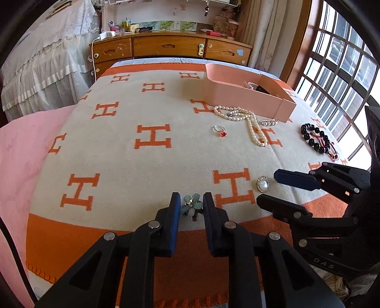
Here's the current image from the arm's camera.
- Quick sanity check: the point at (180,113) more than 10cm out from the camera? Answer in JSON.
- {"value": true}
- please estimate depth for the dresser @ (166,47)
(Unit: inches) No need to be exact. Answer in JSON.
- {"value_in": 30}
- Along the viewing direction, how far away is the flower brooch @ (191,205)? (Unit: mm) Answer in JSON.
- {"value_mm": 127}
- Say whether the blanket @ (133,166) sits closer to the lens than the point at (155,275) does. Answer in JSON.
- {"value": false}
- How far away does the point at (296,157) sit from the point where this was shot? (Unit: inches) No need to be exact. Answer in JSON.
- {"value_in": 7}
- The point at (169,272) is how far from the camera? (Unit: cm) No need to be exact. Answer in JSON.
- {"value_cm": 10}
